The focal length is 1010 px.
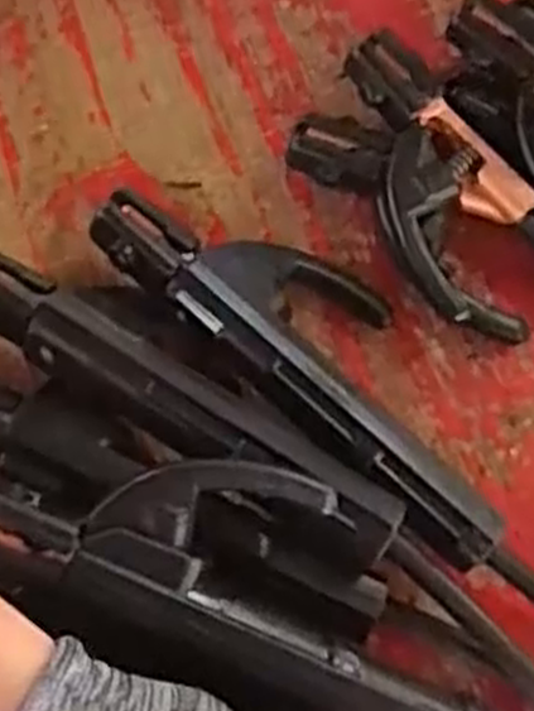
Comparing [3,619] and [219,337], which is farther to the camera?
[219,337]

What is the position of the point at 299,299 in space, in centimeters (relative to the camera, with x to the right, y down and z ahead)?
(1.4, -2.4, 44.1)

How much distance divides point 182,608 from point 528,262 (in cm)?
21.8

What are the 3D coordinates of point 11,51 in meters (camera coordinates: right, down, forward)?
(-0.125, -0.149, 0.473)

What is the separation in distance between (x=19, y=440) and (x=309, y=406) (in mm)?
114

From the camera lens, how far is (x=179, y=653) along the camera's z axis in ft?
1.21

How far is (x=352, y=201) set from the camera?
0.46 meters

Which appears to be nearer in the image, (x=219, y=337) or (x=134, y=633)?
(x=134, y=633)

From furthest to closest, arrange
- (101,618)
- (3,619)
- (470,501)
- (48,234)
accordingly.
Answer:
(48,234)
(470,501)
(101,618)
(3,619)

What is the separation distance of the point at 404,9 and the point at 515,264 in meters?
0.14

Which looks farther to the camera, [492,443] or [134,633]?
[492,443]

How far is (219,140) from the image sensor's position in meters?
0.47

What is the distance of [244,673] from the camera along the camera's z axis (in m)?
0.37

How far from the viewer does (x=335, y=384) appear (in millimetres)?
404

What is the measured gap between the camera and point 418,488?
0.40 m

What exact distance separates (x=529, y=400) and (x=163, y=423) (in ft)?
0.52

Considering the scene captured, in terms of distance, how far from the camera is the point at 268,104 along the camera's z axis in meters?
0.47

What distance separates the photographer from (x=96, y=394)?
0.40 meters

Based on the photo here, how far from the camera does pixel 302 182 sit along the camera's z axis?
1.513 feet

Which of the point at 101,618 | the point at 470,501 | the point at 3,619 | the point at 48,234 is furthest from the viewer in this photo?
the point at 48,234

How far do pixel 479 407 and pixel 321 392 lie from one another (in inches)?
3.26

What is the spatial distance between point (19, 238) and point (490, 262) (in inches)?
8.33

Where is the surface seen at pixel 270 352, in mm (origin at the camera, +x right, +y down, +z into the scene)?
(1, -2, 406)
